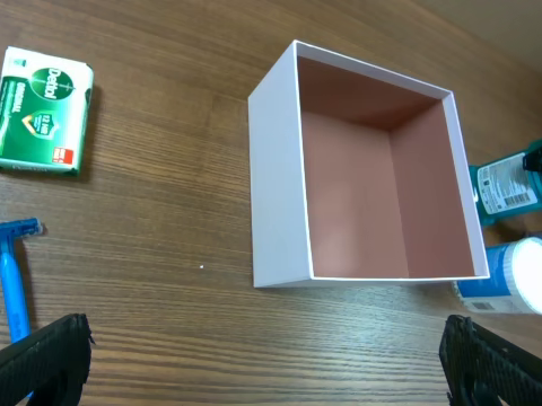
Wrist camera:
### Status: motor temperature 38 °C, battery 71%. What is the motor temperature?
The motor temperature is 38 °C.

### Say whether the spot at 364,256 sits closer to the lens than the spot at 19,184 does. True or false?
False.

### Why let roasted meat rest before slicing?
Resting helps the meat keep its juices when it is cut.

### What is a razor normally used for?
It is normally used for shaving hair.

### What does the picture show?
A wooden surface holds an open, empty white box with a pinkish interior, a green Dettol package, a blue razor, and two bottles or containers at the right, with black gripper fingers at the bottom.

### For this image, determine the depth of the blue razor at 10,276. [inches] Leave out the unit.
9.0

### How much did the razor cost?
I can't tell the razor's price from the photo.

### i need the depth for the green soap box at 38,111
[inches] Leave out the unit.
9.9

